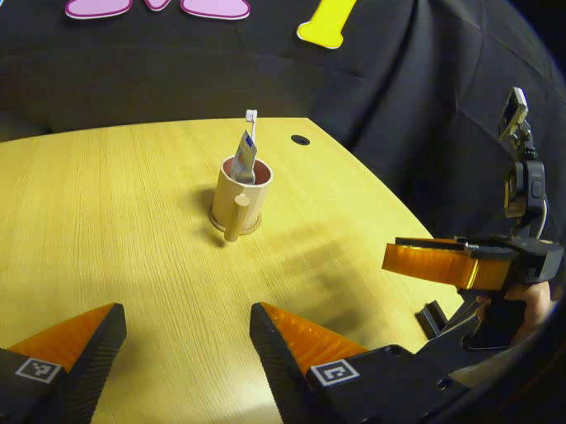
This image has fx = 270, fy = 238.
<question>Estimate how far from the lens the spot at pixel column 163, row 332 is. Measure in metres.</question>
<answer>0.252 metres</answer>
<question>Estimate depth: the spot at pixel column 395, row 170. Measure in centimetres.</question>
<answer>94.9 centimetres</answer>
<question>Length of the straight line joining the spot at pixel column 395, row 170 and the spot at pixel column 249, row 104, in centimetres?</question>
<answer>63.2 centimetres</answer>
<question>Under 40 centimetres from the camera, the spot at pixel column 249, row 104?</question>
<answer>no</answer>
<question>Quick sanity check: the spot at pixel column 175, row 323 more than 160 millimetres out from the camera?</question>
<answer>yes</answer>
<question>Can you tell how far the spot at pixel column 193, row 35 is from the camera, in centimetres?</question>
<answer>38.0 centimetres</answer>
